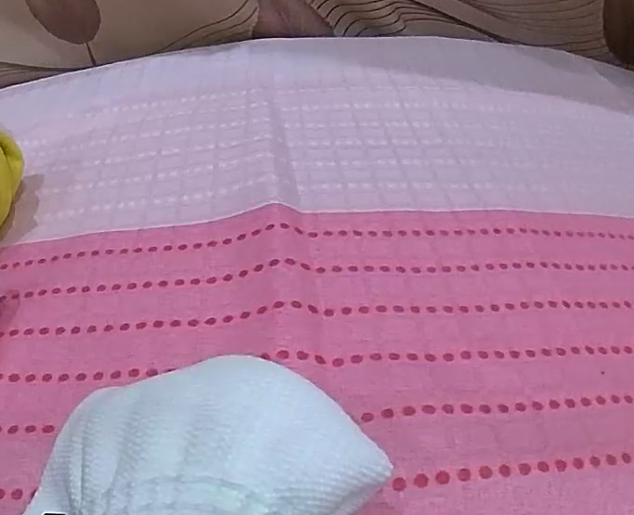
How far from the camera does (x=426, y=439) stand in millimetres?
135

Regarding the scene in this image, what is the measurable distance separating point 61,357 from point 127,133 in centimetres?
15.1

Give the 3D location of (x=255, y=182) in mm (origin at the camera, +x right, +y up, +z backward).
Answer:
(-24, 30, -229)

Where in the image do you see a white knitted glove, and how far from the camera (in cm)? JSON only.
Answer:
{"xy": [206, 481], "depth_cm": 9.2}

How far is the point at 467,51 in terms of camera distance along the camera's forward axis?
1.187 ft

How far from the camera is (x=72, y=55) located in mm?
358

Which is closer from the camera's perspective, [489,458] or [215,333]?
[489,458]

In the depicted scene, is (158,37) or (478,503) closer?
(478,503)

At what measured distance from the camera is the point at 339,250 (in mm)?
195

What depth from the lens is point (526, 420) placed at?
140 mm

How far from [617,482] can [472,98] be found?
22.6 cm

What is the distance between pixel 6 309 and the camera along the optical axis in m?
0.173

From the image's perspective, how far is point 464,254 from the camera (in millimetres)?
195

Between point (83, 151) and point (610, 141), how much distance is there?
10.68 inches

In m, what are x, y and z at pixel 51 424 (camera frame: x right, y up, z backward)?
(-0.071, -0.044, -0.137)

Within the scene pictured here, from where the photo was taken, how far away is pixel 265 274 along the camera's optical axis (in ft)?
0.598

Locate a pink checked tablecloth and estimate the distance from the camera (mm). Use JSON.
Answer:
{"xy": [596, 406], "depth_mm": 144}

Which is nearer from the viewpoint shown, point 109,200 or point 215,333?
point 215,333

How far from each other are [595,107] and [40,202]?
0.308 m
